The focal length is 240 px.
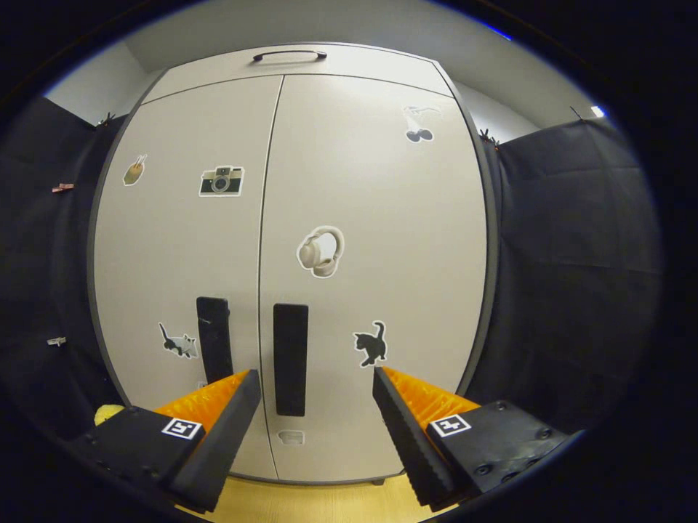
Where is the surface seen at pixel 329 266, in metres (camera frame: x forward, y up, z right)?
(0.216, -0.005, -0.018)

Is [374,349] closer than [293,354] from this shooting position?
No

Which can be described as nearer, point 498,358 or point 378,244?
point 378,244

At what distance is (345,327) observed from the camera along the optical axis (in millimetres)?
221

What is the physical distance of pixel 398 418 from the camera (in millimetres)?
87

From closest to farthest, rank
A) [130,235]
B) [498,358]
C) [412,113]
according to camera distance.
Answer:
[130,235]
[412,113]
[498,358]

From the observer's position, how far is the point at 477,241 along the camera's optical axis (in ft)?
0.774

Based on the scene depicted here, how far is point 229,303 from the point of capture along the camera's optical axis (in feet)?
0.668

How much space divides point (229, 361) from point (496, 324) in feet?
2.861

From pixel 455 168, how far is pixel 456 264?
0.123 meters

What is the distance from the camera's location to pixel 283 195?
20.7cm

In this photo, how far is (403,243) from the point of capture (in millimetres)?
225

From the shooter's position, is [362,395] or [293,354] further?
[362,395]

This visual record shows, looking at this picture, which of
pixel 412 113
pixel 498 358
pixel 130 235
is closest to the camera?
pixel 130 235

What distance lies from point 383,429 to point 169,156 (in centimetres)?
48.5

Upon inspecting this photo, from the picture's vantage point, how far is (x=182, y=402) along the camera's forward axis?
0.240 feet

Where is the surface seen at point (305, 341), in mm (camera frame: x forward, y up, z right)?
(185, -78, -35)

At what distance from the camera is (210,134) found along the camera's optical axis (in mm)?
190

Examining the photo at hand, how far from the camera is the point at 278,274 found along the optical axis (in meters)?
0.210

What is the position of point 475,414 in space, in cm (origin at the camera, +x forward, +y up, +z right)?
(6.8, -7.2, 5.9)

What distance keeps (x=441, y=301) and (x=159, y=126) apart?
426 millimetres

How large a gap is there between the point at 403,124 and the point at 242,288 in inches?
10.63

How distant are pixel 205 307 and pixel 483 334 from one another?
305 millimetres
